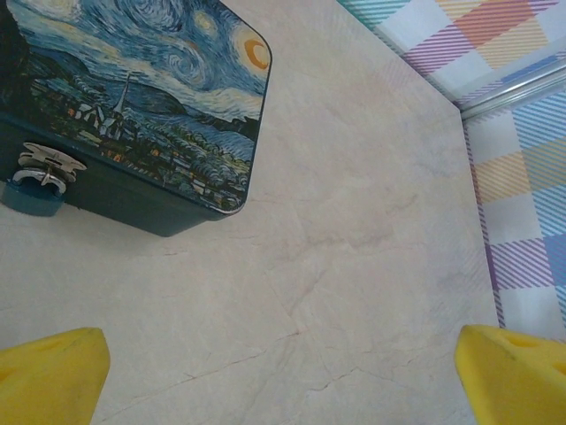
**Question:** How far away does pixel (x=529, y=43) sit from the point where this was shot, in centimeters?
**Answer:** 59.3 centimeters from the camera.

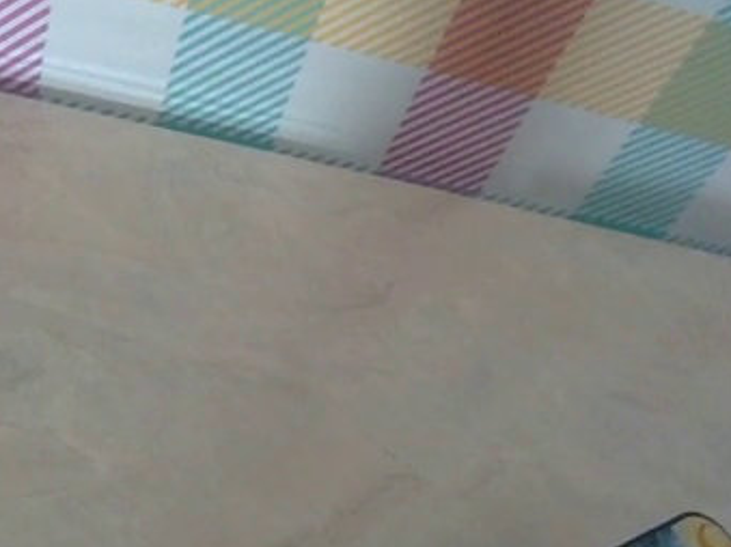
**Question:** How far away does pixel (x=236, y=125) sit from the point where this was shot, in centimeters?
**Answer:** 62.8 centimeters from the camera.

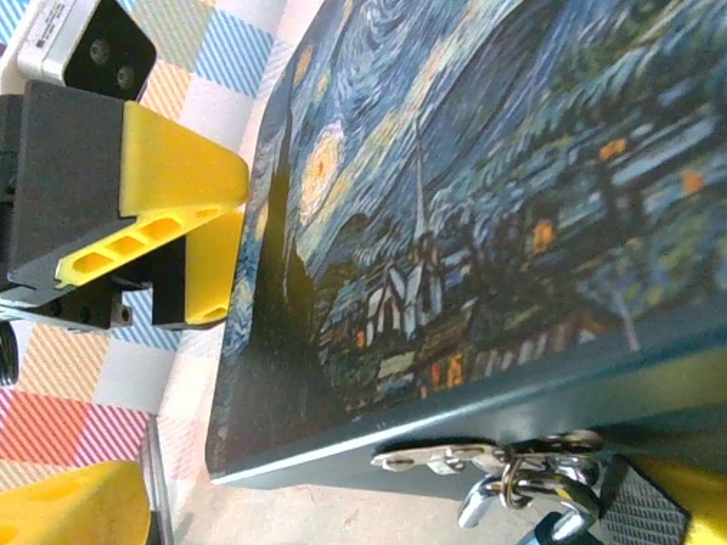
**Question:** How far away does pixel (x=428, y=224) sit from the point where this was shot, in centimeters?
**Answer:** 7.7 centimeters from the camera.

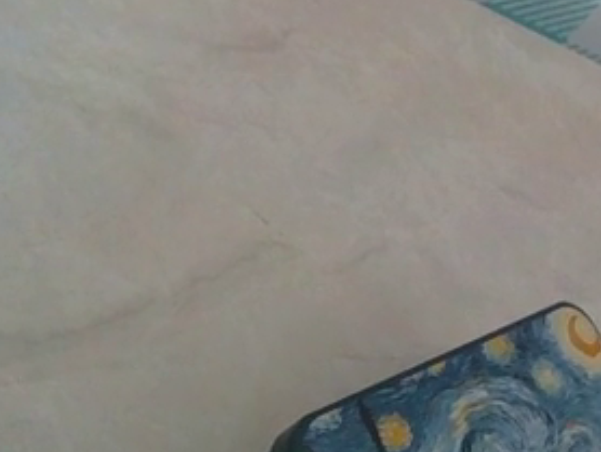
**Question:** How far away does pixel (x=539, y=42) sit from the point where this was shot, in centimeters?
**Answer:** 65.2 centimeters from the camera.

